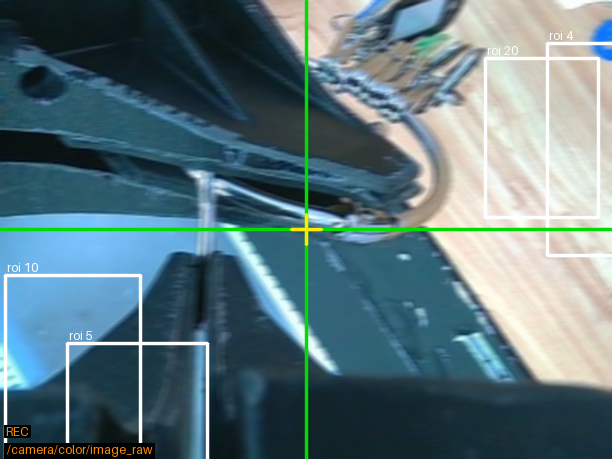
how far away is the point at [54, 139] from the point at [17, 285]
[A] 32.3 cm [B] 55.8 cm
[B] 55.8 cm
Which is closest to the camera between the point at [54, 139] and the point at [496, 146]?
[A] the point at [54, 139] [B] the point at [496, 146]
[A] the point at [54, 139]
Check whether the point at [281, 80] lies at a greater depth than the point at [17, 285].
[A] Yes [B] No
[B] No
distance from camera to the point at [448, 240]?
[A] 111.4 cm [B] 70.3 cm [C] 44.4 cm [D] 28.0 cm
[C] 44.4 cm
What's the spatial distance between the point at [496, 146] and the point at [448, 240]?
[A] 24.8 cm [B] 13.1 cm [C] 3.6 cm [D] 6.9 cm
[D] 6.9 cm
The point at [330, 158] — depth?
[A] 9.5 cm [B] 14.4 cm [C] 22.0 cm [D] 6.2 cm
[B] 14.4 cm
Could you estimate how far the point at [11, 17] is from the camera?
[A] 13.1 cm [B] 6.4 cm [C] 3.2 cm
[A] 13.1 cm
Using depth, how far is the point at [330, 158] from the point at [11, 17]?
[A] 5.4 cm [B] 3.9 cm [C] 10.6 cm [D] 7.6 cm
[D] 7.6 cm
